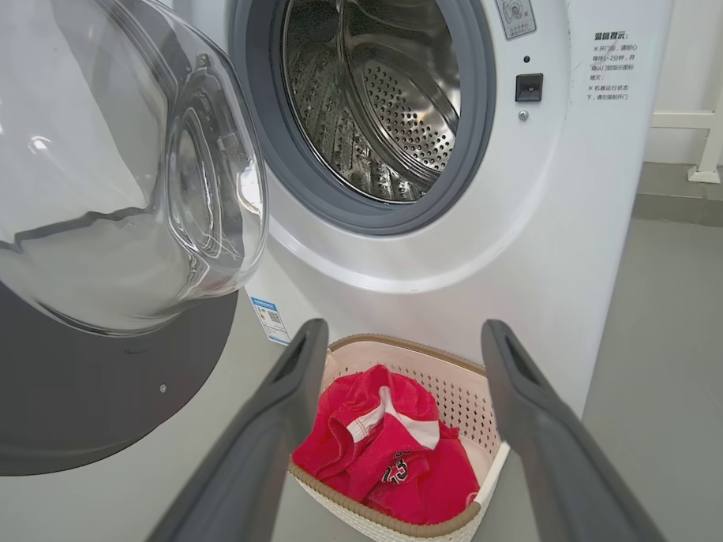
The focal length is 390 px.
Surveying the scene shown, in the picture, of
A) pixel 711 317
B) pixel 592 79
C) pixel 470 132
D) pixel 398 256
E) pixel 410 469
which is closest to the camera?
pixel 592 79

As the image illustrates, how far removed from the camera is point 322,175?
1.808 ft

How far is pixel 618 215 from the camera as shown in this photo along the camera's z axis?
0.30 metres

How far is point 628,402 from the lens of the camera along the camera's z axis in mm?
522

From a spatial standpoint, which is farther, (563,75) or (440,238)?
(440,238)

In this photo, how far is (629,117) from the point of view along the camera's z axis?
263 mm

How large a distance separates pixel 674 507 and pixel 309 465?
1.373 feet

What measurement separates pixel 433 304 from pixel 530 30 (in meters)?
0.30

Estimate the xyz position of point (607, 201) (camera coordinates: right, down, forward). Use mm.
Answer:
(203, -58, 302)

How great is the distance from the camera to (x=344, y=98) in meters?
0.69

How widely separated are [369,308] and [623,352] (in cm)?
42.7

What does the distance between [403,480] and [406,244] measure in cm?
26.4

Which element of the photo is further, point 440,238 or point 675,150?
point 675,150

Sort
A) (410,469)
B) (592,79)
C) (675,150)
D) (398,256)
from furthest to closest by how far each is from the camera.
(675,150) > (398,256) > (410,469) > (592,79)

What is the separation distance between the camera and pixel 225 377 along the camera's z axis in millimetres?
727

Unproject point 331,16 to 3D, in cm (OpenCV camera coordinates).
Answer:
(-4.8, -41.0, 61.2)

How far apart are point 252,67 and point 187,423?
55.0 centimetres

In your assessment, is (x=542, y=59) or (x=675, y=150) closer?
(x=542, y=59)

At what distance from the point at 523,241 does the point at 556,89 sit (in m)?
0.14

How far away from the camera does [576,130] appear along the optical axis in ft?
0.94

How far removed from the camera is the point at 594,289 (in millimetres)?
348

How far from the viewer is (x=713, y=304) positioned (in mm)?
650

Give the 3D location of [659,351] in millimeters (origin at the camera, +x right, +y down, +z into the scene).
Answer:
(483, 132, 586)
